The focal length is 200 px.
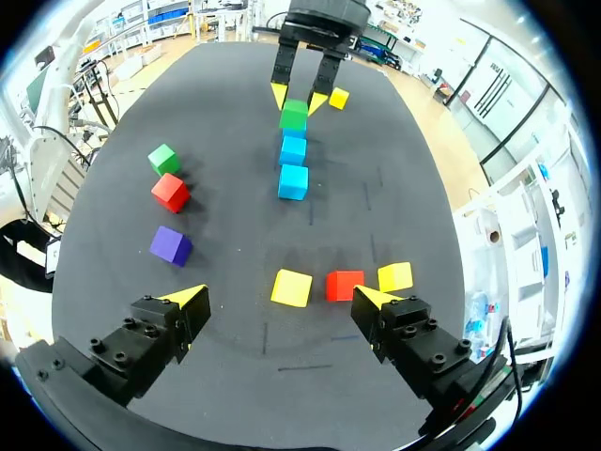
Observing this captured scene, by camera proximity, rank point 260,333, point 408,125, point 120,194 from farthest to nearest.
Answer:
1. point 408,125
2. point 120,194
3. point 260,333

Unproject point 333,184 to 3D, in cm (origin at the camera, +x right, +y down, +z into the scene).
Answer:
(6.3, -4.6, 26.3)

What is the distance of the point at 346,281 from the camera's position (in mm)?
182

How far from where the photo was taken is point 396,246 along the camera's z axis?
242 mm

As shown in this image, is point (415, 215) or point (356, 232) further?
point (415, 215)

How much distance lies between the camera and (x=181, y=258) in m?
0.18

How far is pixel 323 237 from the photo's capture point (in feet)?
0.75

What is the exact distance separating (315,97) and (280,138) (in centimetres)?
9.5

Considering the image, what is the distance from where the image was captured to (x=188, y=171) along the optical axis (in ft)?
0.77

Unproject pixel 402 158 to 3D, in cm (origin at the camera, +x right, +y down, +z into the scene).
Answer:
(21.9, -11.4, 31.9)

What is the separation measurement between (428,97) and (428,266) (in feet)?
13.71

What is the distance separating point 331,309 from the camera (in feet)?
0.65

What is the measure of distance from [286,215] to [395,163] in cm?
22.8

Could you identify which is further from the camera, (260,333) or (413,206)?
(413,206)

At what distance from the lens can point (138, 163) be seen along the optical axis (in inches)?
8.94

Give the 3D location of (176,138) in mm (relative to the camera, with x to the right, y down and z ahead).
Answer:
(-171, -123, 254)

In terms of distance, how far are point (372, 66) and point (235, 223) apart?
3.86 metres

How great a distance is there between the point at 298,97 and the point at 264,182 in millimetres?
219

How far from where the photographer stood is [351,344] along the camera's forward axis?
18.3 cm

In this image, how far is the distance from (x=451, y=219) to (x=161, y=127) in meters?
0.55

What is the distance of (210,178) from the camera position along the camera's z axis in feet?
0.78

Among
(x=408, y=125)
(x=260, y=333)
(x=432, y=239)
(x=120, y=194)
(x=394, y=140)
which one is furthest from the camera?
(x=408, y=125)

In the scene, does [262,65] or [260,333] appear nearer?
[260,333]
